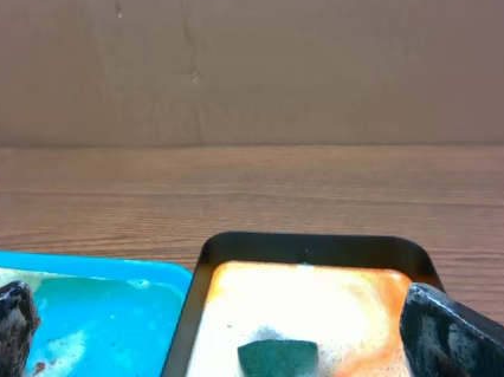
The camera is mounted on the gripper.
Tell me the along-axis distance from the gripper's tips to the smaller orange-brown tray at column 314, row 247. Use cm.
21.5 centimeters more.
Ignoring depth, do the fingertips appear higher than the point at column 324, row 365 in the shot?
Yes.
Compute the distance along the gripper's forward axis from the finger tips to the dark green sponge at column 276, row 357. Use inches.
4.0 inches ahead.
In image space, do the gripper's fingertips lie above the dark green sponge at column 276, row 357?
Yes.
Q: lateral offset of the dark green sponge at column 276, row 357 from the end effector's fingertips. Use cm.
My estimate is 3.9 centimeters right.
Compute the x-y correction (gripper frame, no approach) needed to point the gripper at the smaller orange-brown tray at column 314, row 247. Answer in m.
Move the gripper 0.088 meters right and 0.144 meters down.
